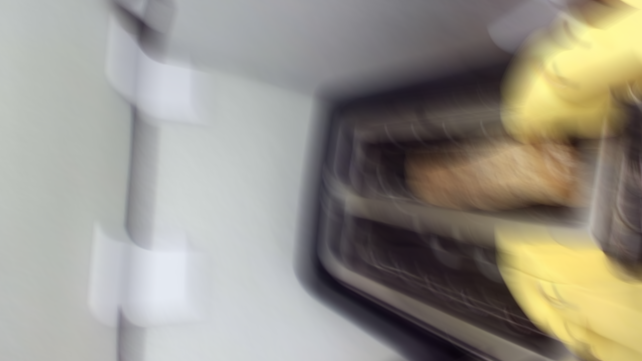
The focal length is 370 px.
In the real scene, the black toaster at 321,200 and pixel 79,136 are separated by 23 centimetres, point to point.
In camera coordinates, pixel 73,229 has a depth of 30 centimetres.
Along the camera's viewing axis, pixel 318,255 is 39 centimetres out.
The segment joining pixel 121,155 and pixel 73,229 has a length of 10 centimetres.
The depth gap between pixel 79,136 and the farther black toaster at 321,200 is 7 centimetres.
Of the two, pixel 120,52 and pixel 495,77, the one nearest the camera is pixel 495,77.
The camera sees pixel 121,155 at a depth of 37 centimetres.
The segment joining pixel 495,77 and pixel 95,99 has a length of 33 centimetres.
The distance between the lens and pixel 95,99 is 35 centimetres.
